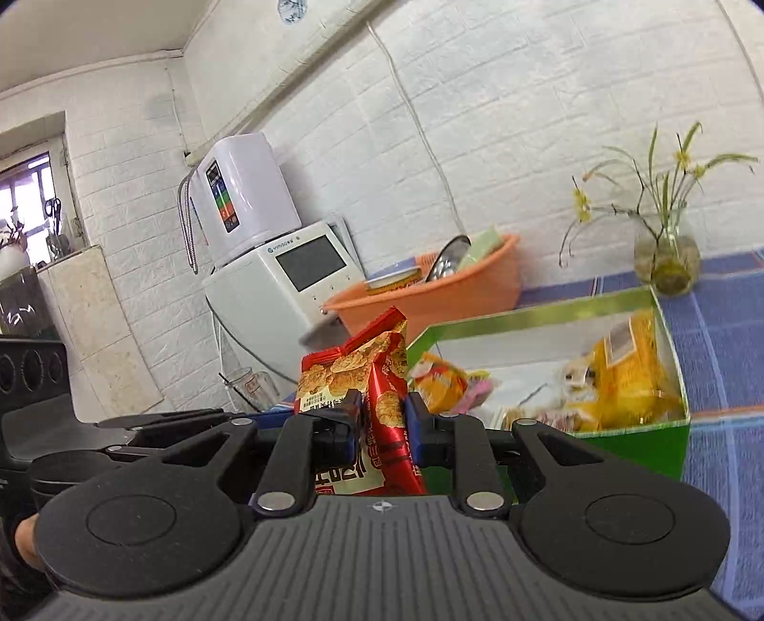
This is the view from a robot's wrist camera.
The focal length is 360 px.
Input: camera-relative depth of the yellow bag located at 631,378 versus the basin located at 430,296: farther or closer? Return JSON.
Output: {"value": "closer"}
Input: To reach the green box located at 669,430, does the basin located at 430,296 need to go left or right, judging by the image? Return JSON.
Output: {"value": "right"}
Input: Is the screen broader than 0.07 m? Return JSON.
Output: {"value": true}
Input: Judging by depth from the camera, is the basin located at 430,296 closer or farther than the screen? Return JSON.
Output: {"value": "closer"}
Input: To reach the green box located at 669,430, does the folded red packet need to go left or right, judging by the image? Return JSON.
Output: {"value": "right"}
Input: Answer down or up: on screen, which way is the vase from the folded red packet? Return JSON.
Output: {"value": "up"}
Input: Which direction on screen, down or up, brings the folded red packet to the basin located at 430,296? Return JSON.
Output: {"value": "up"}
